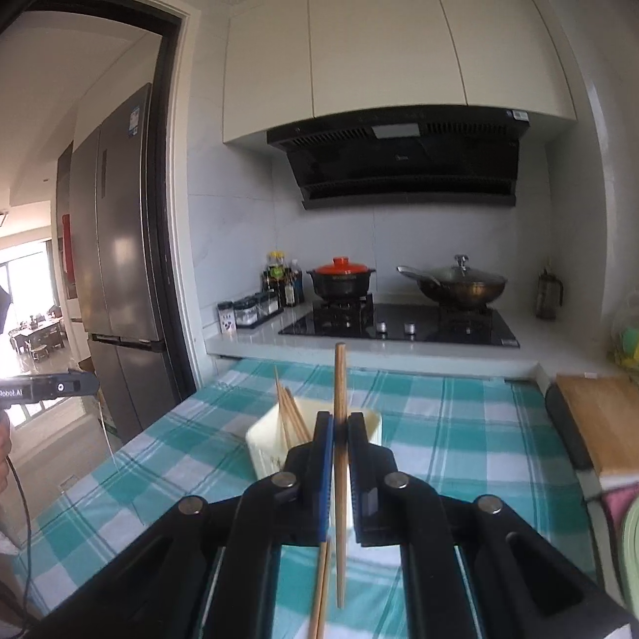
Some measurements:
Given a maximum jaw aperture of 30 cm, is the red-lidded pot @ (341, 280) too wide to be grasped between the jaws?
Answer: No.
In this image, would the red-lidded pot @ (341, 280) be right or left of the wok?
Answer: Left.
